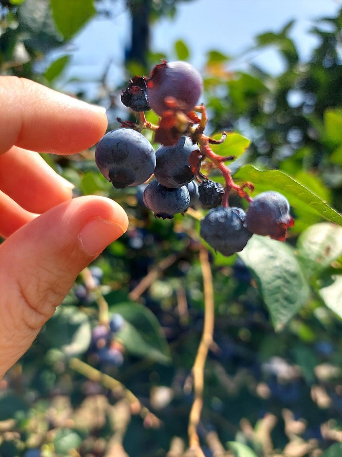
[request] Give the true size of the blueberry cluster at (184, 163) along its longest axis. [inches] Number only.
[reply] 2.2
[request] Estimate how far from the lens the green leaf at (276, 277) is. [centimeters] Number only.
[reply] 14.6
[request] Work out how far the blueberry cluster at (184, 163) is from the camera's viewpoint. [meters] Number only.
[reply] 0.116
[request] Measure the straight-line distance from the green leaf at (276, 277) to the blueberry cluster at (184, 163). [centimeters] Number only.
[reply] 5.3
